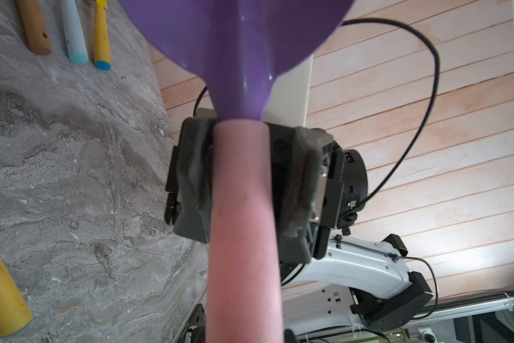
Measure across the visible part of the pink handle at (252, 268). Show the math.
Real size ≈ 2.3 cm
Edges: (208, 270), (278, 268)
Apparent size = √((278 - 208)² + (270 - 268)²) = 70 px
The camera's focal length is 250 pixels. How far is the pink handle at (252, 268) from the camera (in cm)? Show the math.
Distance = focal length × real size / apparent size = 250 × 2.3 / 70 = 8.2 cm
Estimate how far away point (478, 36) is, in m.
0.609
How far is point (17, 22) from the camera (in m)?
0.297
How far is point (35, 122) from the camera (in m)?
0.292
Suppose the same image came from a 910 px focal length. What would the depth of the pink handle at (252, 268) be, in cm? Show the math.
Distance = focal length × real size / apparent size = 910 × 2.3 / 70 = 29.9 cm
